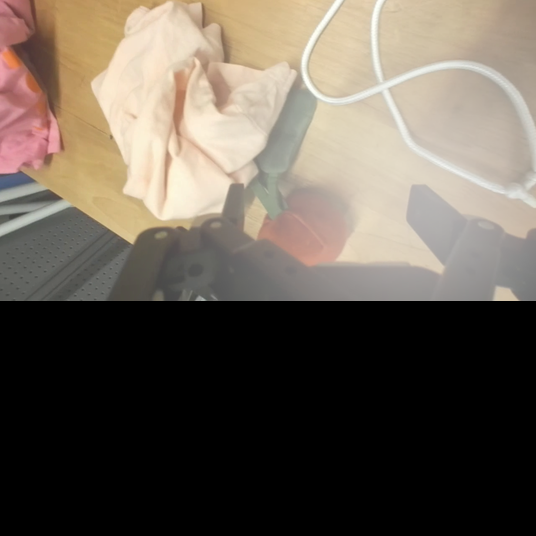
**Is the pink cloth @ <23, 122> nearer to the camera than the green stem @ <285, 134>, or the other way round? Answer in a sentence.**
Weighing the green stem @ <285, 134> against the pink cloth @ <23, 122> for camera distance, the nearer is the green stem.

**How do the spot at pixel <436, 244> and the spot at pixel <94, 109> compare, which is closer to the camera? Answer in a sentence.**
Between the spot at pixel <436, 244> and the spot at pixel <94, 109>, the one that comes first in depth is the spot at pixel <436, 244>.

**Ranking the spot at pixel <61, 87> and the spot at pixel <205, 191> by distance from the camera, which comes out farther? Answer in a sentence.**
Between the spot at pixel <61, 87> and the spot at pixel <205, 191>, the object deeper in the scene is the spot at pixel <61, 87>.

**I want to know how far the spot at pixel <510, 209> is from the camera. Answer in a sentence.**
Measured from the camera, the spot at pixel <510, 209> is 23.9 cm away.

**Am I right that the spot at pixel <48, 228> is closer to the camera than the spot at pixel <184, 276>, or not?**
No

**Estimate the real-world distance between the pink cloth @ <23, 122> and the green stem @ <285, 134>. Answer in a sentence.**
The actual distance between the pink cloth @ <23, 122> and the green stem @ <285, 134> is close to 35.4 cm.

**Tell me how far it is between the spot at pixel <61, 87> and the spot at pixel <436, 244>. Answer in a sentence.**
The actual distance between the spot at pixel <61, 87> and the spot at pixel <436, 244> is close to 45.3 cm.

